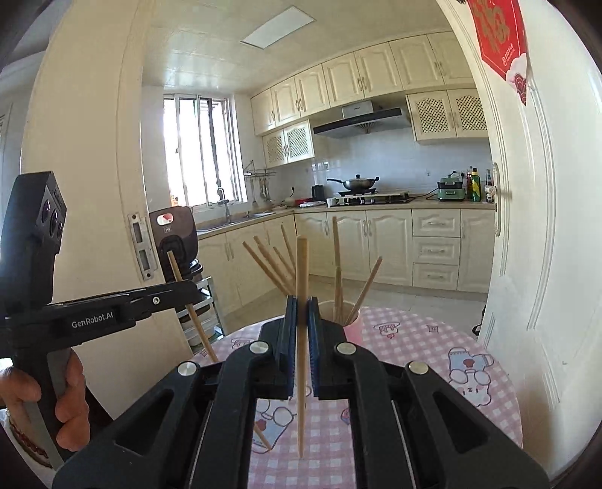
how far away is pixel (356, 145) from the cup located at (352, 324)
Roughly is fine. Write numbers in words.
two hundred thirty-six centimetres
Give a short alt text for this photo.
Handheld gripper holding a wooden stick in a kitchen
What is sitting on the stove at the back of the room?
It is a dark pan with a lid and a long handle.
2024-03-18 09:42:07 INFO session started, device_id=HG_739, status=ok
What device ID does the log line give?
The device ID in the log line is HG_739.
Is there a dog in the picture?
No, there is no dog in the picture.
How far apart are pixel (314, 178) and pixel (478, 196) in real space, point to point? Roughly is fine. Write numbers in words.
one hundred eighty-four centimetres
I want the depth gap: how far behind pixel (478, 196) is pixel (201, 214)? Roughly is fine. Write numbers in words.
seventy-nine centimetres
